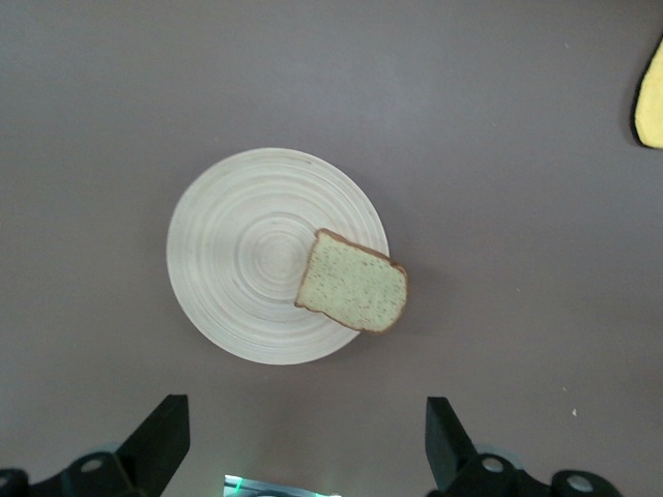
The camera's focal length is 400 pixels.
The gripper-frame move from the fingertips to the plate seen at 244,222 is 113mm left, 70mm up and 393mm forward.
The horizontal offset in the image from the tool tip to the slice seen at 353,284 is 35mm right.
The range from the camera to the slice seen at 353,284 is 529mm.
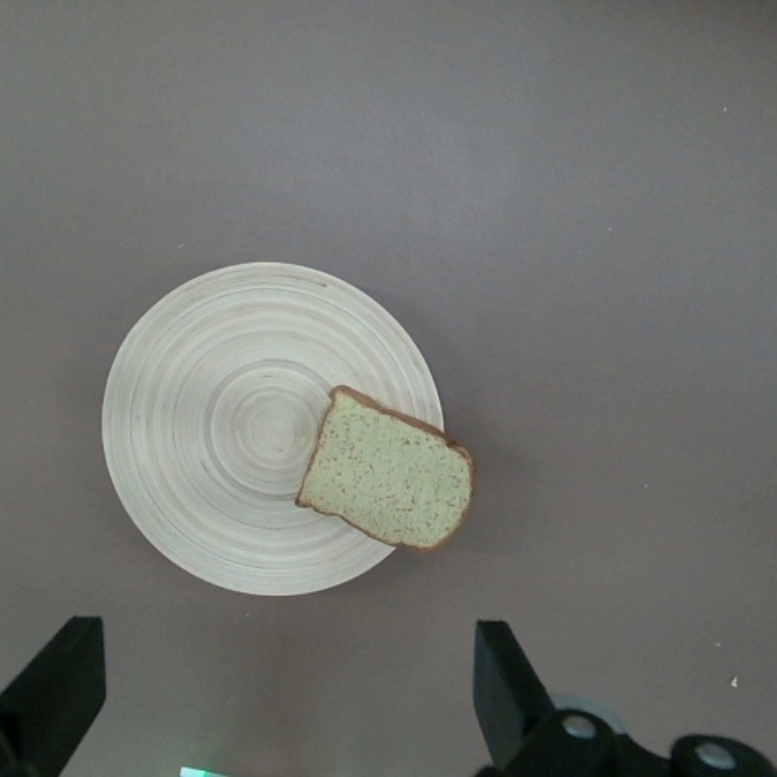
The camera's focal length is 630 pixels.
The gripper-frame move from the fingertips to the plate seen at 224,373 is 86mm left, 47mm up and 401mm forward.
The horizontal offset in the image from the tool tip to the slice seen at 386,473 is 56mm right.
The range from the camera to the slice seen at 386,473 is 534mm.
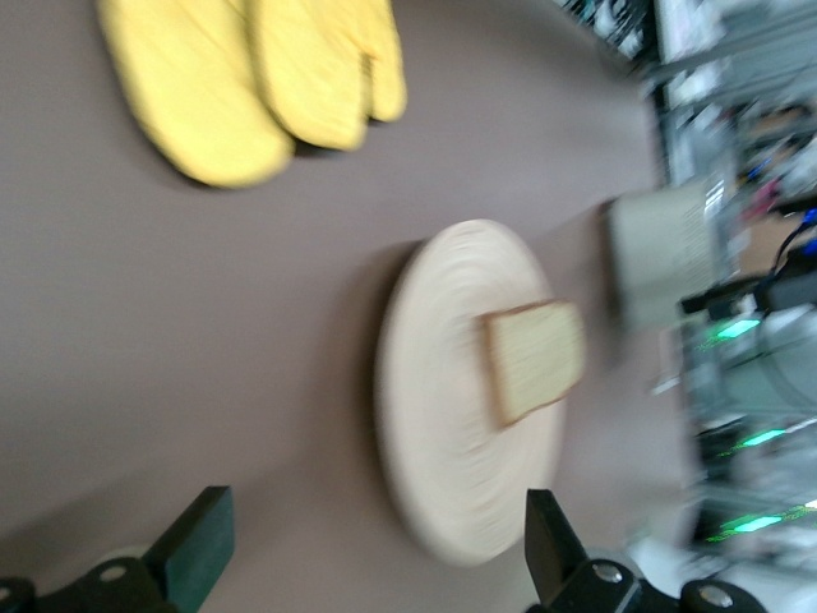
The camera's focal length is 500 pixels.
The gripper-frame move from the fingertips to the slice seen at 534,341 is 131mm right, 4mm up and 331mm forward.
